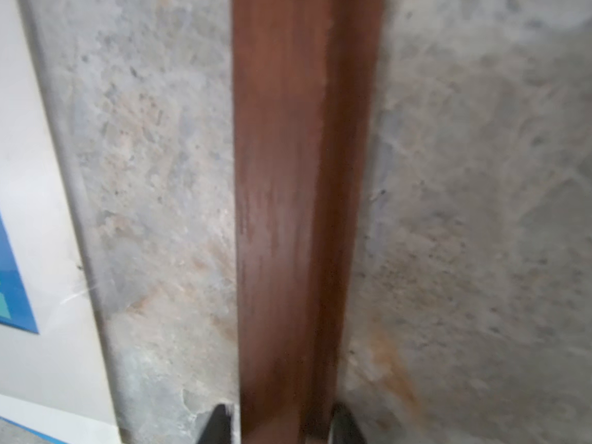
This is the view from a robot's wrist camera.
the point at (395, 434) distance to camera = 0.093 m.
the point at (574, 302) camera distance = 0.069 m.
lens-to-point at (125, 222) distance = 0.091 m.
3D dist the point at (552, 220) to the point at (125, 222) = 0.096 m.
